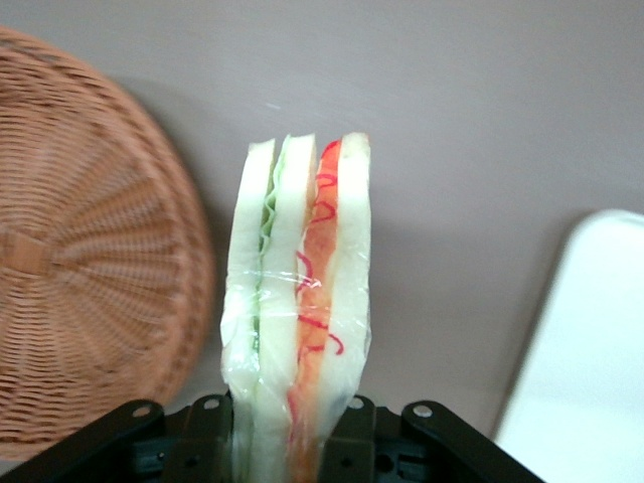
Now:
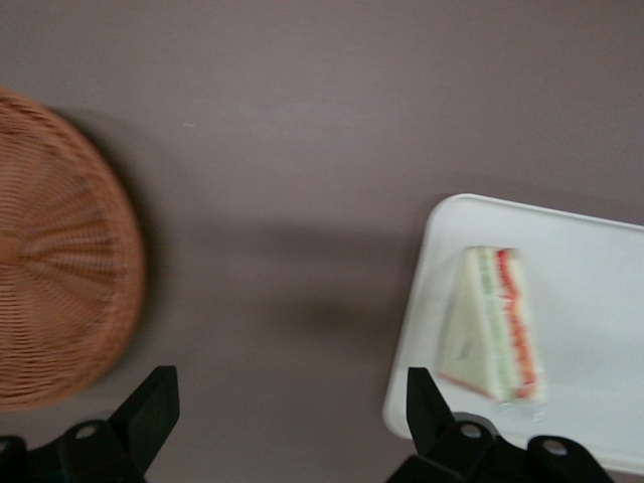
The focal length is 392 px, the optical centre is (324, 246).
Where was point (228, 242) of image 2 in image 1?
hidden
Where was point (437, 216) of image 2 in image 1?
[577, 239]
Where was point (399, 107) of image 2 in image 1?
[544, 97]
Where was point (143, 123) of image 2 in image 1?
[215, 101]
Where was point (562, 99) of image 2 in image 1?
out of view
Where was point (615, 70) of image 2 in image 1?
out of view
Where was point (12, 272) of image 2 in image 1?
[37, 282]
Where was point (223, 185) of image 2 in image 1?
hidden
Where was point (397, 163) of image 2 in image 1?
[534, 169]
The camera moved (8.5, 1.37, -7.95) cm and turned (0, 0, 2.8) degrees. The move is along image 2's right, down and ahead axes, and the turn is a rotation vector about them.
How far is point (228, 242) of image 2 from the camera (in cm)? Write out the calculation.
Same point in image 1: hidden, so can't triangulate
Estimated depth ≈ 38.5 cm
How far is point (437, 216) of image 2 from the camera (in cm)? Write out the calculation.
Same point in image 1: (577, 239)
Lens distortion: small
Without the rotation = (577, 239) rotated by (0, 0, -2.8) degrees = (576, 227)
Shift in x = 576 − 437 = 139 px
Pixels from centre = 576 − 324 = 252 px
Depth = (focal length × move right − pixels from centre × move ahead) ÷ shift = (392 × 8.5 − 252 × (-7.95)) ÷ 139 = (3332 − (-2003.4)) ÷ 139 = 5335.4 ÷ 139 = 38.4 cm
